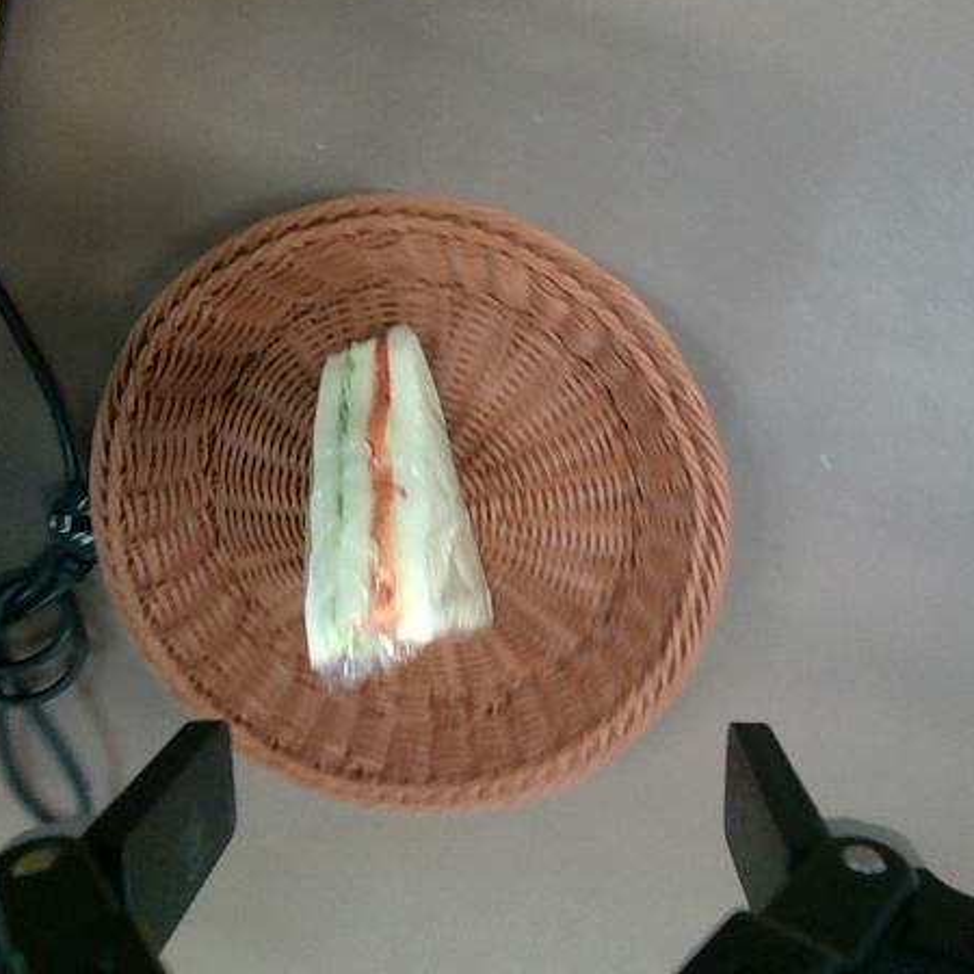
**Point to a sandwich.**
(390, 511)

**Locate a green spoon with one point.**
Can't see any green spoon.

**what sideways move puts the gripper in line with the basket seen at (589, 604)? No need to be exact. Say it as you would aloud.**
Three centimetres right.

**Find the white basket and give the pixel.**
No white basket in this image.

